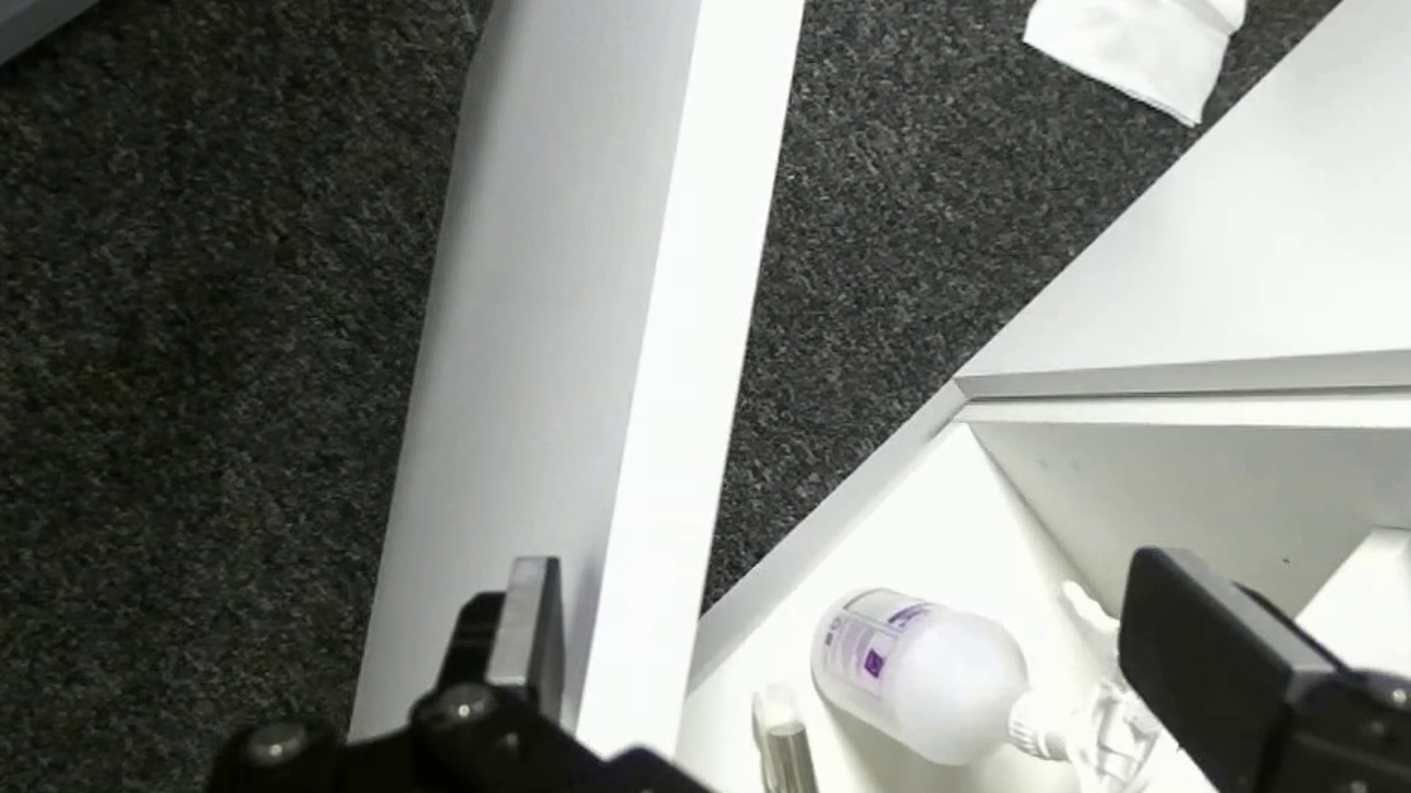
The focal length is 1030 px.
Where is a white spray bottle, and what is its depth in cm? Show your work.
Location: (922, 679)
Endpoints: (892, 740), (941, 605)
Apparent size = sqrt((941 - 892)^2 + (740 - 605)^2) = 144 px
Physical size ≈ 8.2 cm
Distance from the camera = focal length * physical size / apparent size = 1030 * 8.2 / 144 = 58.7 cm
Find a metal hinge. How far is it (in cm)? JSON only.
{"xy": [787, 772], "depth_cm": 66.3}
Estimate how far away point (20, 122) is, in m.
0.688
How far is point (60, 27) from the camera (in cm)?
69.2
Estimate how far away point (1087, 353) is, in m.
0.616
